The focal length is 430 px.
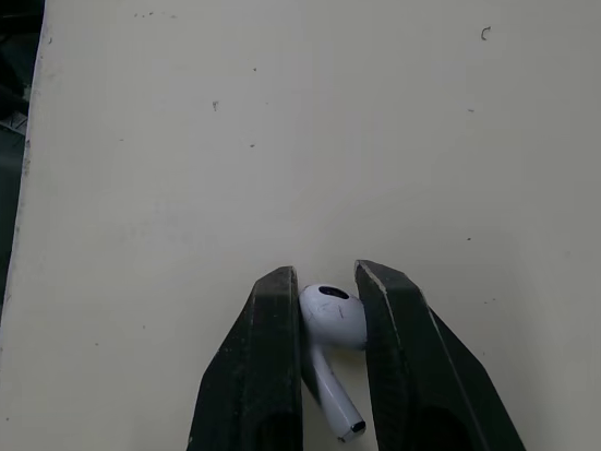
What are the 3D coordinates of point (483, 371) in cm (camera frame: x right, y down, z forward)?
(2.9, 2.3, 6.6)

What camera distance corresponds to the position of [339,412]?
0.079 meters

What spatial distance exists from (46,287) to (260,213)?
0.058 m

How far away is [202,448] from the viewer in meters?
0.057

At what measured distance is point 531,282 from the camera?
0.104 metres

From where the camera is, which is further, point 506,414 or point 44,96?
point 44,96

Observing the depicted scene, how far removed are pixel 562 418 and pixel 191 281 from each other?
93 mm

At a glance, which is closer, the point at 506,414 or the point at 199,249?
the point at 506,414

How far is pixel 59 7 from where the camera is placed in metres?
0.125

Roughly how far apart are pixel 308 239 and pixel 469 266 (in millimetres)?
40

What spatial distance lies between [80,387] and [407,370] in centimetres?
8.1

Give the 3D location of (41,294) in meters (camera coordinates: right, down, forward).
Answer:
(-0.066, 0.017, 0.106)

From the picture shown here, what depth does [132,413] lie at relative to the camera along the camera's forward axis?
9.9 centimetres

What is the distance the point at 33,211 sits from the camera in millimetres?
111

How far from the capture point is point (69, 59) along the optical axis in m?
0.121

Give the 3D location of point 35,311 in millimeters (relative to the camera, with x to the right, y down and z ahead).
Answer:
(-67, 22, 105)

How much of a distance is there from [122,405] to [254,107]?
83 mm

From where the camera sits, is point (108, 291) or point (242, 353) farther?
point (108, 291)

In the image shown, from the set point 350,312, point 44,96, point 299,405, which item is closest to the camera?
point 299,405

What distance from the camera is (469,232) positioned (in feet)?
0.350

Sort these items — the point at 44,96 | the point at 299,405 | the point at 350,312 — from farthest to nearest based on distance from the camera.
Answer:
the point at 44,96 → the point at 350,312 → the point at 299,405

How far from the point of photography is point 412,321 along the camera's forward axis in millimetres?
73
